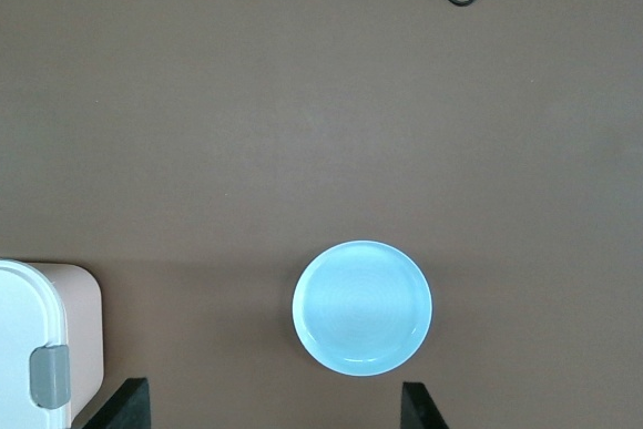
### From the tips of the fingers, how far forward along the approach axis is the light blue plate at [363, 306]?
411 mm

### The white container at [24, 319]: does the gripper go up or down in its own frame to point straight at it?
Down

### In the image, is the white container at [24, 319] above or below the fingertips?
Above

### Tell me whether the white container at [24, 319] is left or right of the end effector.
Left

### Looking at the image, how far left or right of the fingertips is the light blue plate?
90 mm right

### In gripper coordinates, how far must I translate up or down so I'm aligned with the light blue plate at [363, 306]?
85 mm down

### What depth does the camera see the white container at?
439 mm

